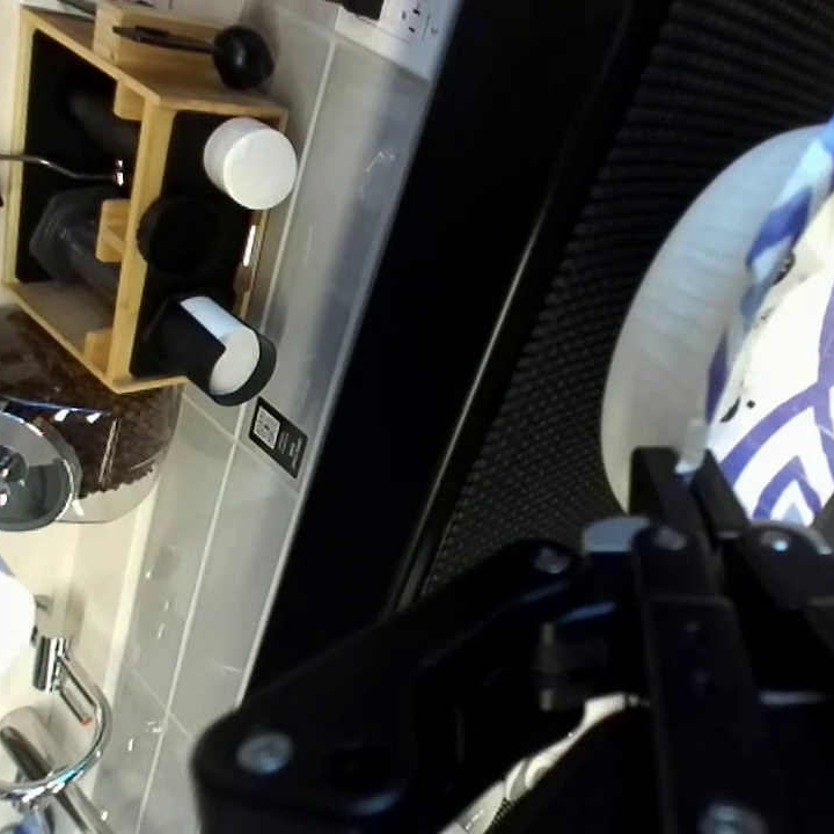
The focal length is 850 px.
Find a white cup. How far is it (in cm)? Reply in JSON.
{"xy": [250, 163], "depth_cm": 67.4}
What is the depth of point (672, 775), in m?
0.074
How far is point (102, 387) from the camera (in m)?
0.772
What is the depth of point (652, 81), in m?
0.225
